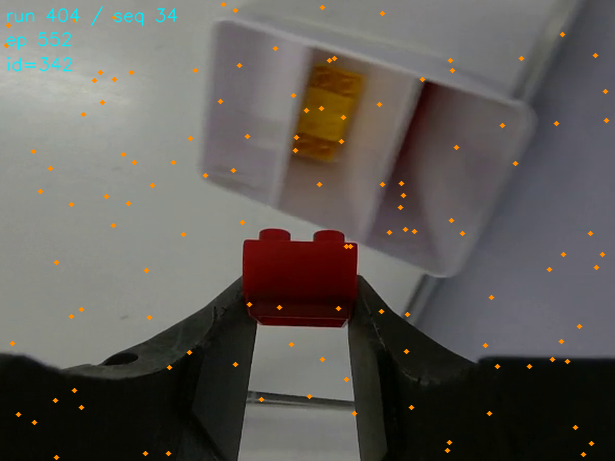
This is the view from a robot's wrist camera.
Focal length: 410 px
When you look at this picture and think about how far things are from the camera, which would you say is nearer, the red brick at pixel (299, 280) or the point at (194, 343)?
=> the point at (194, 343)
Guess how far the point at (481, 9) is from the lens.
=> about 10.8 in
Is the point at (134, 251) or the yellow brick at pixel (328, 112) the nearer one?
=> the yellow brick at pixel (328, 112)
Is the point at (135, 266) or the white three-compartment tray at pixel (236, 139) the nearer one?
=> the white three-compartment tray at pixel (236, 139)
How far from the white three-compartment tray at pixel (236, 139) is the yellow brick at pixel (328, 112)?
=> about 2.9 in
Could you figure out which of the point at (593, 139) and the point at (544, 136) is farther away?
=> the point at (544, 136)
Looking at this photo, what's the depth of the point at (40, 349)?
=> about 16.4 in
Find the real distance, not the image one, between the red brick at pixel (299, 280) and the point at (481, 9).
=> about 10.3 in
